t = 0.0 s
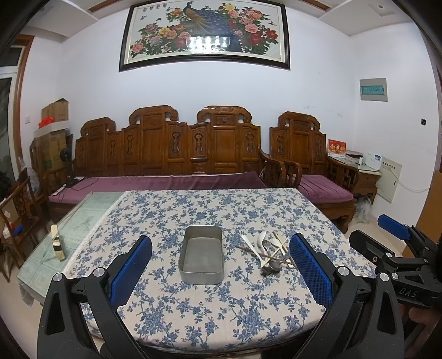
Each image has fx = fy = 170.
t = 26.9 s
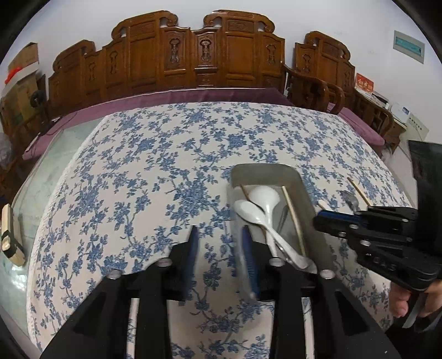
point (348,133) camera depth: 52.8 centimeters
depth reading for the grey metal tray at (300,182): 26.8 centimeters
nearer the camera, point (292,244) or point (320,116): point (292,244)
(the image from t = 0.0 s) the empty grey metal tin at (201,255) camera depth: 51.7 centimeters
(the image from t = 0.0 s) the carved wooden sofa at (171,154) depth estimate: 156.0 centimeters
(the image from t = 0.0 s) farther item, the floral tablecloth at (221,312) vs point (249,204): point (249,204)
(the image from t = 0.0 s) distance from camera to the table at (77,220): 61.3 centimeters
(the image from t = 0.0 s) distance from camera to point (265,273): 44.5 centimeters
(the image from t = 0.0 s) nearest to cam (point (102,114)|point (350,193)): point (350,193)
